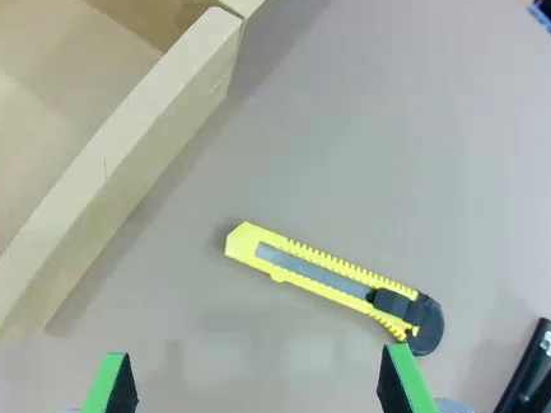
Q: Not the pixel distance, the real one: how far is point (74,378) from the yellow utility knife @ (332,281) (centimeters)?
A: 16
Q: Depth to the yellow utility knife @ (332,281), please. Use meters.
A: 0.27
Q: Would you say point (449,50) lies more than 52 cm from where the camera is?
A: no
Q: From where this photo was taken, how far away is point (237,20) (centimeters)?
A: 20
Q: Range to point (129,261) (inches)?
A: 10
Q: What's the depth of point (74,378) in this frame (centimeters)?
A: 23
